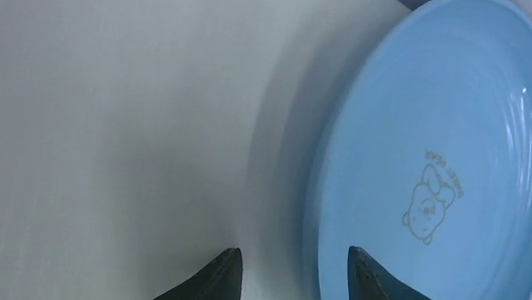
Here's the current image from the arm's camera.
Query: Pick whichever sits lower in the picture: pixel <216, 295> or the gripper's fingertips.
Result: Pixel <216, 295>.
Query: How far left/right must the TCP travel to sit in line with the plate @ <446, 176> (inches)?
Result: Right by 3.2 inches.
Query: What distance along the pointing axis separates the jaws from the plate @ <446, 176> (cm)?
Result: Around 6.6 centimetres.
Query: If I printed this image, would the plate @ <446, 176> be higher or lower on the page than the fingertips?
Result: Higher.
